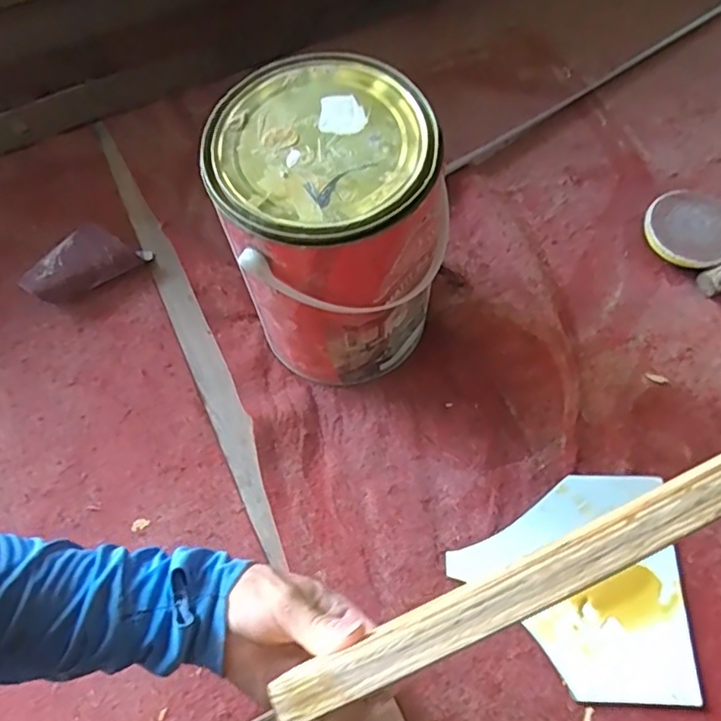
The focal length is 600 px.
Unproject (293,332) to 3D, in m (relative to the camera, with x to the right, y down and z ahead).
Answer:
(-0.059, -0.025, 0.527)

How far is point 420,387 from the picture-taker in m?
0.61

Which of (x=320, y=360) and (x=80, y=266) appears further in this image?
(x=80, y=266)

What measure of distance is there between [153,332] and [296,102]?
1.029 feet

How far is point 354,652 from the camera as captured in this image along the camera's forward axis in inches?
13.01

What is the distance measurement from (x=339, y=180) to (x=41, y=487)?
41.8 centimetres

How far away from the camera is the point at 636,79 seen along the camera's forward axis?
2.619 ft

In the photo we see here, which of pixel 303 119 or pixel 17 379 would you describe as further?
pixel 17 379

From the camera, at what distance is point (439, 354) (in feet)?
2.06

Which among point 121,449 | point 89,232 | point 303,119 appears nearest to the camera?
point 303,119

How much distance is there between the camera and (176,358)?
63.8cm

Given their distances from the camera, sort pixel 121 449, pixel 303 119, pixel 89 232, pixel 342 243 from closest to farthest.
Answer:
pixel 342 243
pixel 303 119
pixel 121 449
pixel 89 232

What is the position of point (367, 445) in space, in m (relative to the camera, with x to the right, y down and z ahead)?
(0.007, 0.084, 0.585)

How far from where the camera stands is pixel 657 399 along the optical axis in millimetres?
597

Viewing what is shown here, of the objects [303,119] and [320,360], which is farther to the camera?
[320,360]

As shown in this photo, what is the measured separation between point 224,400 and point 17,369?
0.751 feet

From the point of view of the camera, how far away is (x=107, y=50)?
71.3 cm

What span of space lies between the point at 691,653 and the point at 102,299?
0.67 metres

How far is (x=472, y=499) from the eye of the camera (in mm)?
561

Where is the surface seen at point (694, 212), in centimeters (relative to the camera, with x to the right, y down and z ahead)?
(36.8, -16.3, 65.8)

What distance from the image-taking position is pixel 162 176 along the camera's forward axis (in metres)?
0.75

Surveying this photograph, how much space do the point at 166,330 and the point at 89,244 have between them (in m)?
0.13

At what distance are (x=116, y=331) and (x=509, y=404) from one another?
16.82 inches
